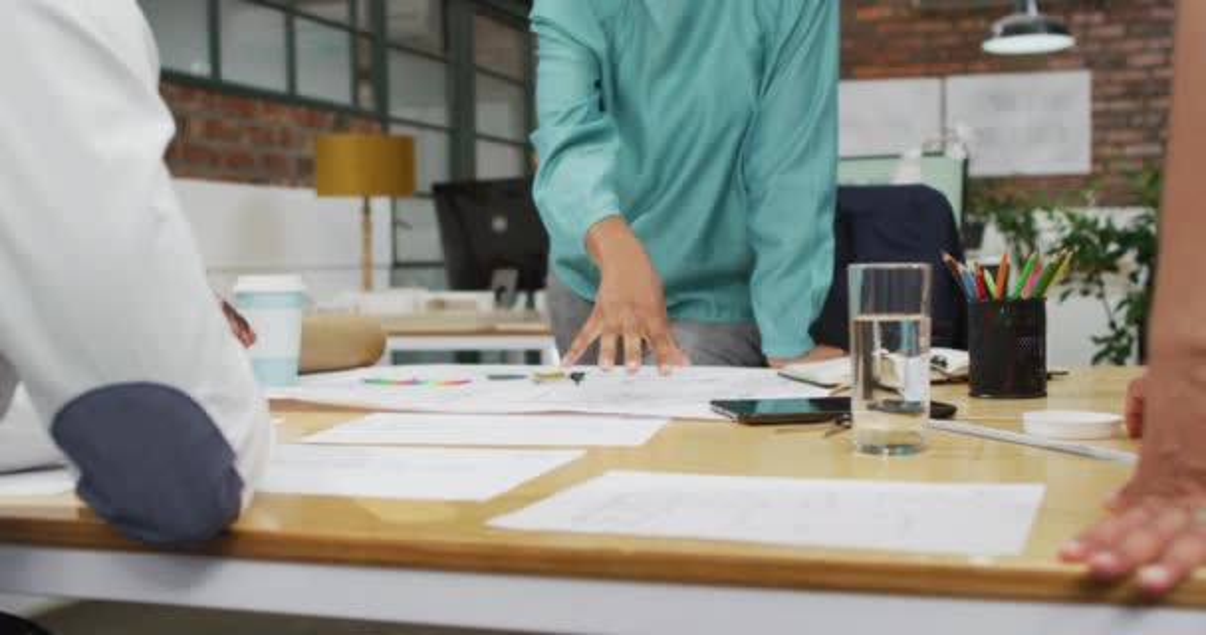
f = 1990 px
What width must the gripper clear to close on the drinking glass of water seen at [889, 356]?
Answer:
0.06 metres.
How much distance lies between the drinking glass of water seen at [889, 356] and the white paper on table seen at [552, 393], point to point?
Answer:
0.49 metres.
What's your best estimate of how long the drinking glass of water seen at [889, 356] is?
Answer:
0.14 metres.
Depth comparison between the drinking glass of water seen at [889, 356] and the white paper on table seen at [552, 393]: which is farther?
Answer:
The white paper on table.
